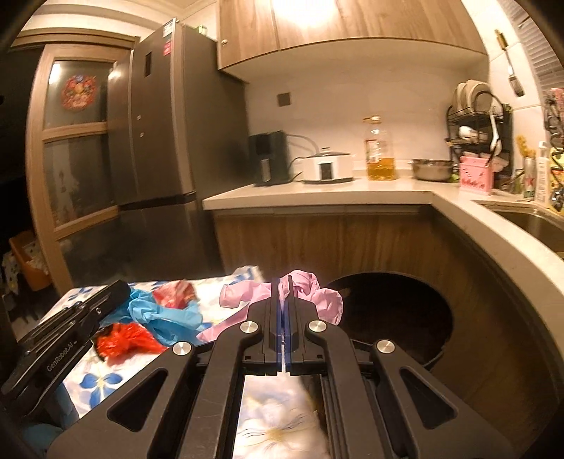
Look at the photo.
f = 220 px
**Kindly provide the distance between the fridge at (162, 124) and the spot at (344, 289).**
97.4 cm

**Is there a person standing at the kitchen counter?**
No, nobody is there.

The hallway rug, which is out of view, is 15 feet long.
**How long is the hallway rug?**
15 feet

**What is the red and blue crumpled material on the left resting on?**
A flower-patterned cloth

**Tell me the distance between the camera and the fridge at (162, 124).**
79.6 cm

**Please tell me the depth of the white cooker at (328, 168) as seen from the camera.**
99.2 cm

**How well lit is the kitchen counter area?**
The counter area is brightly lit, with a strong glare on the upper cabinets.

